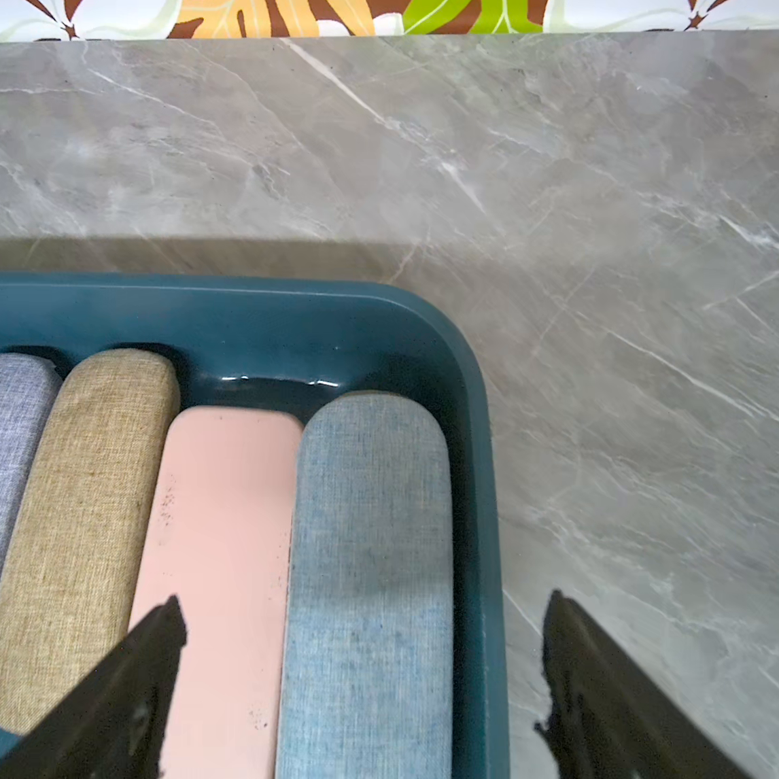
Are the gripper and the blue case located at 372,521 aligned to within 2 cm?
Answer: No.
Quick one: depth of the blue case located at 372,521 in centimeters?
Answer: 16.5 cm.
L/R offset to the tub located at 100,291 from the tips in centimeters?
Answer: Left: 11.7 cm.
